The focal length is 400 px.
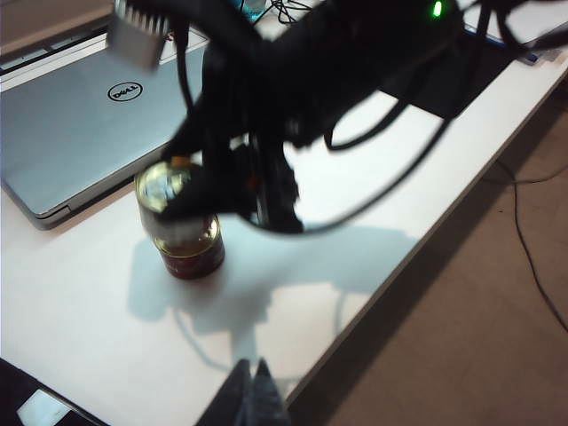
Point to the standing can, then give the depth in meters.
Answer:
[193,256], 0.313 meters

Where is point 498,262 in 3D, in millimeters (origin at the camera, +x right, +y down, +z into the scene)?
(648, 151, 1269)

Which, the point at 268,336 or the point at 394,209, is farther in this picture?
the point at 394,209

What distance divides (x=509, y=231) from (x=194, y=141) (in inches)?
52.59

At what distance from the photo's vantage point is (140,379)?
0.29 metres

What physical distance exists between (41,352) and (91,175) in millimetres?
168

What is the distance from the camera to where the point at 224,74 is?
205 mm

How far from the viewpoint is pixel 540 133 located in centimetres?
167.4

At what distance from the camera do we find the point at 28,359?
11.72 inches

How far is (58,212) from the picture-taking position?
14.59 inches

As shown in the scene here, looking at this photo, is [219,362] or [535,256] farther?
[535,256]

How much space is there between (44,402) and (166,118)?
0.30 meters

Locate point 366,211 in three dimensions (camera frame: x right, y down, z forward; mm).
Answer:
(72, -2, 390)

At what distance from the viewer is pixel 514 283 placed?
122.2 centimetres

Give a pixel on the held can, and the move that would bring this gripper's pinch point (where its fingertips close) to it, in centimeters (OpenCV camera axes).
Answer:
[164,188], offset (-7.7, -5.5, 17.8)

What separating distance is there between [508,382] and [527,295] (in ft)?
0.93

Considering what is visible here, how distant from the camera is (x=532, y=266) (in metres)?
1.26

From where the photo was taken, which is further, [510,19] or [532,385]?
[532,385]

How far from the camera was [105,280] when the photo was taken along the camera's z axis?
1.117 feet
